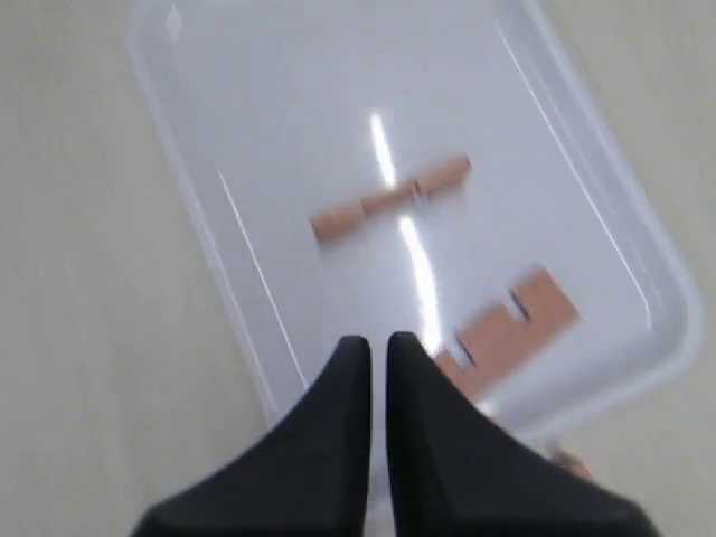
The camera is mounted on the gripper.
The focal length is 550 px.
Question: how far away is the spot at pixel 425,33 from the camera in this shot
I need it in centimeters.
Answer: 27.9cm.

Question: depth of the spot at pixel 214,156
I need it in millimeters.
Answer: 271mm.

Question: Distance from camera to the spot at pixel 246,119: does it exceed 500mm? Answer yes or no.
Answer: No.

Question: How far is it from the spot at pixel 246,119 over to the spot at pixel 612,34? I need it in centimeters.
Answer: 18.7cm.

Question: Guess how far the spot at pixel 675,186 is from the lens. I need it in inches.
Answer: 10.3in.

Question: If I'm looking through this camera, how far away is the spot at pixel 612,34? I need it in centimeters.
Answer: 27.7cm.

